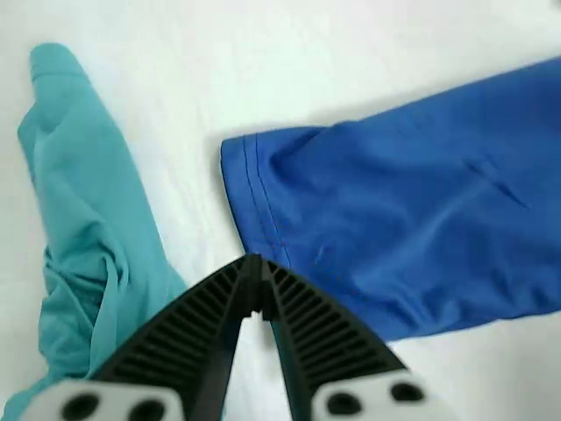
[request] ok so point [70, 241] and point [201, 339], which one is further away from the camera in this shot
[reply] Point [70, 241].
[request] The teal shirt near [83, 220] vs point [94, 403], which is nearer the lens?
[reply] Point [94, 403].
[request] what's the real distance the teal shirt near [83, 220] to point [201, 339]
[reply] About 13.9cm.
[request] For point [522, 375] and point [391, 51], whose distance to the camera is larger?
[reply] Point [522, 375].
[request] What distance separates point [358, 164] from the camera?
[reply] About 21.4cm.
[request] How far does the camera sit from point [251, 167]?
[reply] About 21.9cm.
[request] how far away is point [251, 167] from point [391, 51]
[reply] About 9.7cm.
